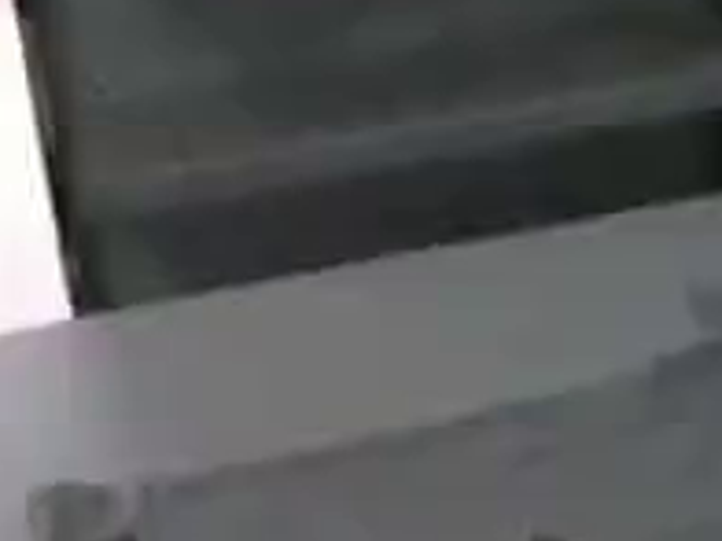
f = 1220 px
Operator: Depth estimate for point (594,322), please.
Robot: 63.4cm
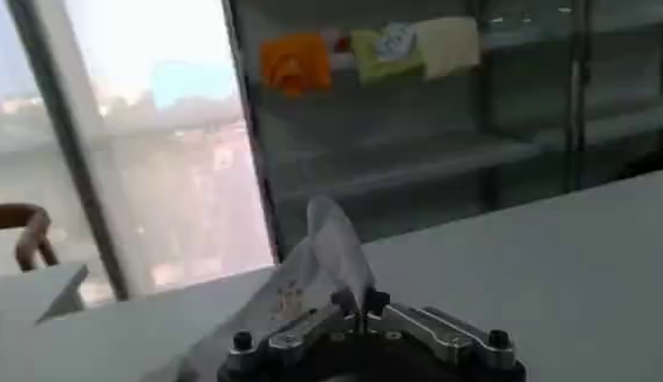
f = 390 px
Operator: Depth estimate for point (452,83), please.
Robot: 155.0cm
